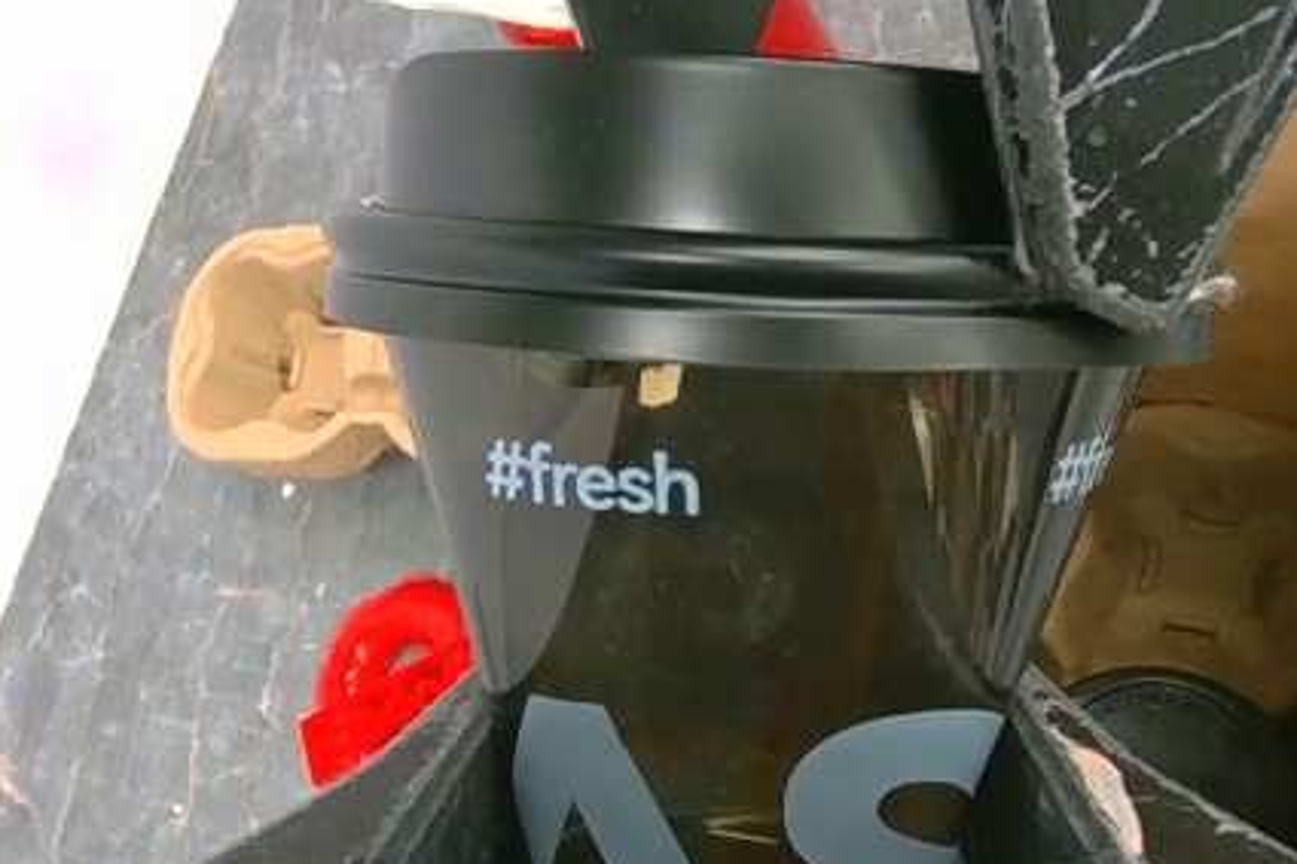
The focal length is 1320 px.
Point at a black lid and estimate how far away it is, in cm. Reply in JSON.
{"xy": [737, 212], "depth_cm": 9.2}
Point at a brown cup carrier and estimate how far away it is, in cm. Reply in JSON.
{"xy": [288, 410], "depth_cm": 60.1}
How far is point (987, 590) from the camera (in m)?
0.109
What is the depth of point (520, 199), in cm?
9.7
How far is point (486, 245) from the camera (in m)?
0.096
